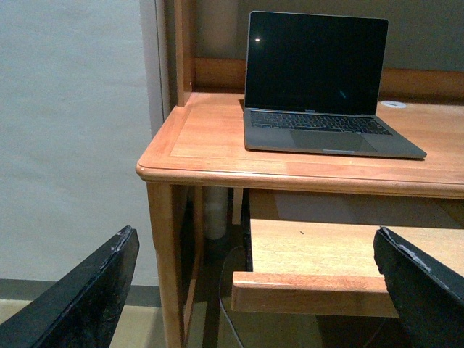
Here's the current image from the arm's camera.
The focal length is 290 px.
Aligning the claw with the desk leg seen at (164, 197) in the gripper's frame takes 10.8 centimetres left and 17.1 centimetres down.
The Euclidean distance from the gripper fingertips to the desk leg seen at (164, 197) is 34.7 centimetres.
